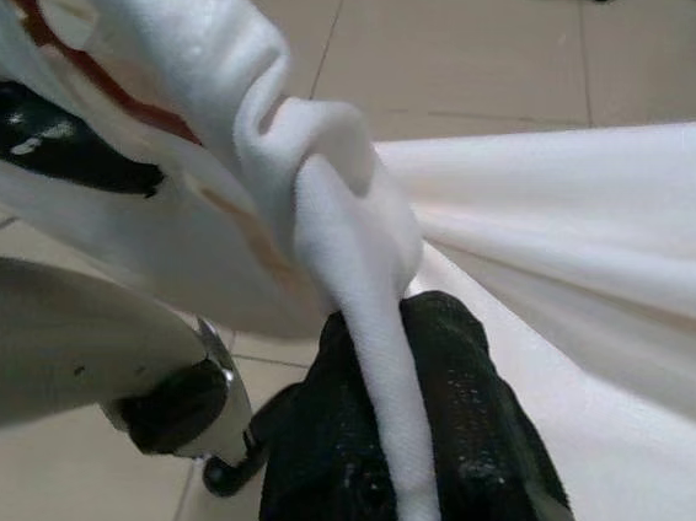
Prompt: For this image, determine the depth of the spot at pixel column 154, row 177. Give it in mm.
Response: It's 150mm away.

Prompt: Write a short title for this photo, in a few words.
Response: White Cloth in a Black Gripper

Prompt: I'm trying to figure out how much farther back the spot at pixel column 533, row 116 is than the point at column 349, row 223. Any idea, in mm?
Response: Around 835mm deeper.

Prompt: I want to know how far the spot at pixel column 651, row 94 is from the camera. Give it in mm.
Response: The depth is 904mm.

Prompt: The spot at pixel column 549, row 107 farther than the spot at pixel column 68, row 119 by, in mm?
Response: Estimated 772mm.

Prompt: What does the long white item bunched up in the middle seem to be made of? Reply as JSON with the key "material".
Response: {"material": "fabric"}

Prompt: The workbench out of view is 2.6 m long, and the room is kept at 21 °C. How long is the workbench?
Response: The workbench is 2.6 m long.

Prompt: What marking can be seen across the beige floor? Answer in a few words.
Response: Thin, straight dark lines

